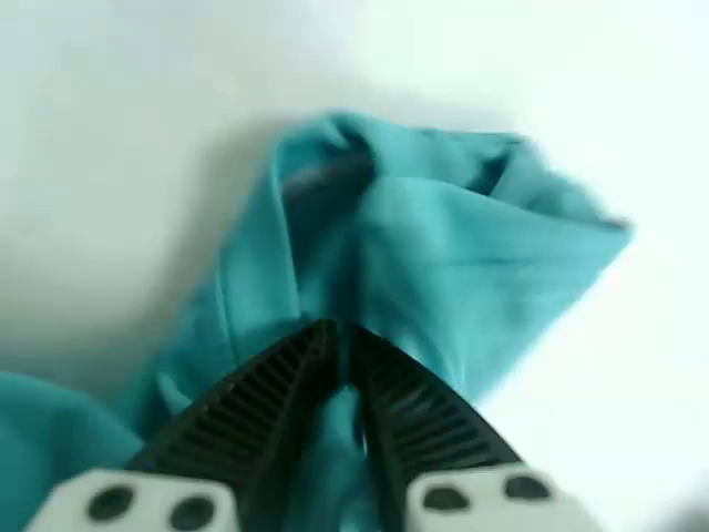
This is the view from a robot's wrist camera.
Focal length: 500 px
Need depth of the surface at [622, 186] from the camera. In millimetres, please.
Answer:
About 160 mm
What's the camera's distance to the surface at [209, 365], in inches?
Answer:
About 5.3 in
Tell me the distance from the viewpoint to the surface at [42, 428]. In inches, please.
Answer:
About 5.0 in
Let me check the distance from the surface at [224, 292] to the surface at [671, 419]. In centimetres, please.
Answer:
About 15.5 cm
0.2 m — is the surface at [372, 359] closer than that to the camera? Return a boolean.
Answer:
True
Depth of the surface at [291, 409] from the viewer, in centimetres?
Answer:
About 10.0 cm
